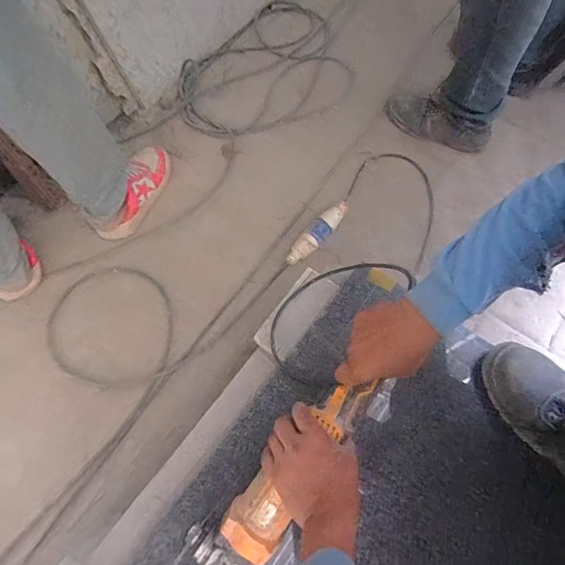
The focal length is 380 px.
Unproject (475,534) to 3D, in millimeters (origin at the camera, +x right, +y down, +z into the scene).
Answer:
(264, 341, 515)

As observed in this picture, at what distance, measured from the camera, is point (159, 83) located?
1071 millimetres

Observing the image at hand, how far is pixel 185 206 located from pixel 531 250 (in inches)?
32.54

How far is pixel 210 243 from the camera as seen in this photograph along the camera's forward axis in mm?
948

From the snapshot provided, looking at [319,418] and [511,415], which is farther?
[511,415]

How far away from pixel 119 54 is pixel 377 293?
2.949ft

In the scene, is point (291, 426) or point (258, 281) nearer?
point (291, 426)

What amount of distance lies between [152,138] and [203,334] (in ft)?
1.964

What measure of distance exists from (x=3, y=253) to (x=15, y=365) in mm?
234

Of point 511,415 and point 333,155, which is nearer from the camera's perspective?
point 511,415

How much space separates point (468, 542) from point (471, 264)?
0.398m

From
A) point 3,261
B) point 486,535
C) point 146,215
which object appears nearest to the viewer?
point 486,535

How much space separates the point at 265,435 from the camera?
0.579 meters

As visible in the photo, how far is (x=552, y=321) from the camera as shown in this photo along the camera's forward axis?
0.820 metres

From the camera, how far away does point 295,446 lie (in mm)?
432

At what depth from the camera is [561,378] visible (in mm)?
522

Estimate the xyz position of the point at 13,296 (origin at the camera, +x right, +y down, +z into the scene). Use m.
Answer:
(-0.587, 0.028, 0.888)

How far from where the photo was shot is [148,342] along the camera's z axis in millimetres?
836

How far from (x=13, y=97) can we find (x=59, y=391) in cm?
55.0

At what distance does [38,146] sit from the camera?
0.638 metres

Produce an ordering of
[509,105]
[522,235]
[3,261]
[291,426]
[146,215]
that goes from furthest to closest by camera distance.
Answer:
[509,105] → [146,215] → [3,261] → [291,426] → [522,235]

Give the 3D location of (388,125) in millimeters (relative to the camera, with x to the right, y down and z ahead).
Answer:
(291, -429, 993)

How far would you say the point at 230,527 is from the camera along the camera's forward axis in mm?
464
